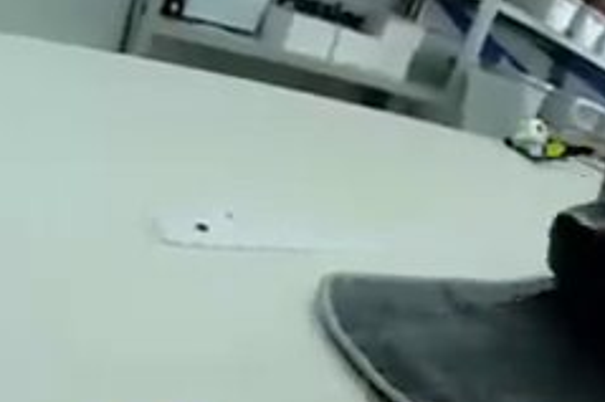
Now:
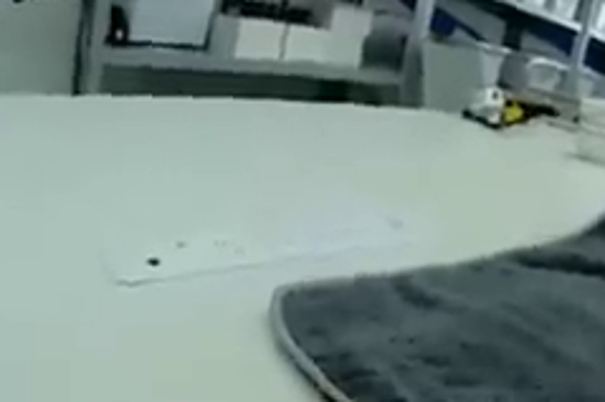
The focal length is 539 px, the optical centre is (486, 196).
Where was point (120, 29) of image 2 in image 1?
[175, 2]
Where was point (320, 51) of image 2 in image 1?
[367, 58]
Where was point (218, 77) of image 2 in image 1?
[265, 65]
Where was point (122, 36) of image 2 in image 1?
[177, 10]
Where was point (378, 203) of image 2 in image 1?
[424, 211]
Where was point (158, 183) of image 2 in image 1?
[209, 153]
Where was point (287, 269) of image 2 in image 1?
[333, 258]
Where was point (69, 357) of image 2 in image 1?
[107, 302]
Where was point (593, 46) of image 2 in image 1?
out of view
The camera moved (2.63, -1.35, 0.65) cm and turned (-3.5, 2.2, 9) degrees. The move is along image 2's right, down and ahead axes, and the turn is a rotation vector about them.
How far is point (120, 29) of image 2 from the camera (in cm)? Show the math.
In image 1: (175, 2)
Lens distortion: too large to triangulate
Depth ≈ 173.2 cm
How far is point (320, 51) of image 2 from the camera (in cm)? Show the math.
In image 1: (367, 58)
Lens distortion: too large to triangulate
Depth ≈ 235.8 cm
